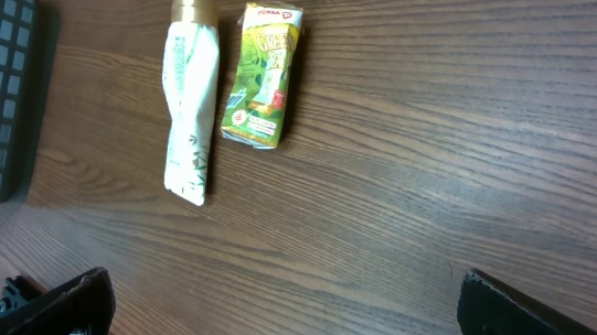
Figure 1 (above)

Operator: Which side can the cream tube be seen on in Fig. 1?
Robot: Left
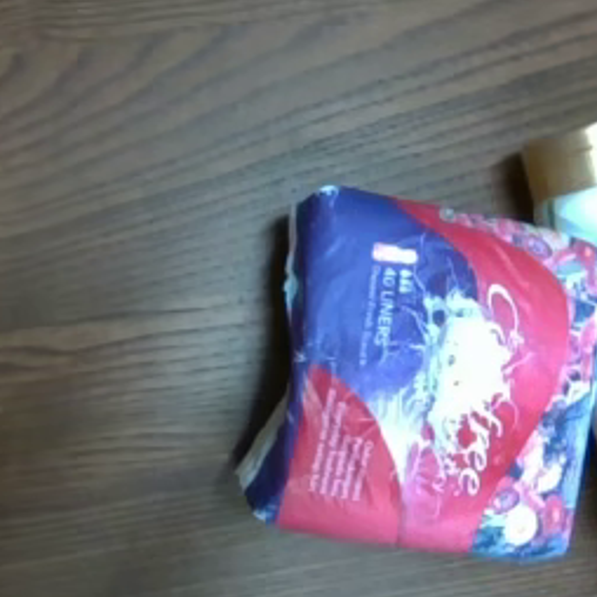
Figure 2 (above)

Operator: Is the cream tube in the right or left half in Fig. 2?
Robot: Right
